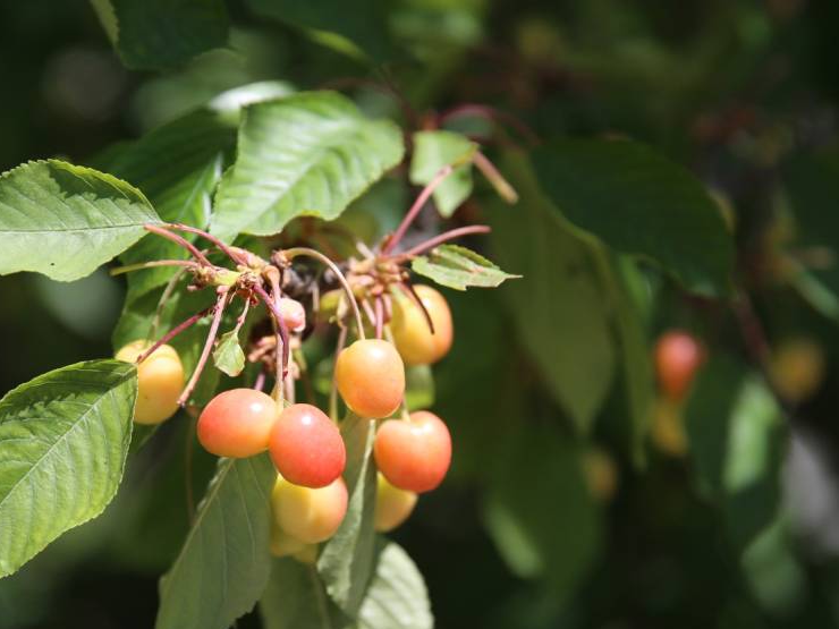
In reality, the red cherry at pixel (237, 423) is 1.9 centimetres wide.
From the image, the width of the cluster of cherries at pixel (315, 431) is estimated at 7.1 centimetres.
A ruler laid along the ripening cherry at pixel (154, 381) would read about 1.9 centimetres.
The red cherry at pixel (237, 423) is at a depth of 43.0 centimetres.
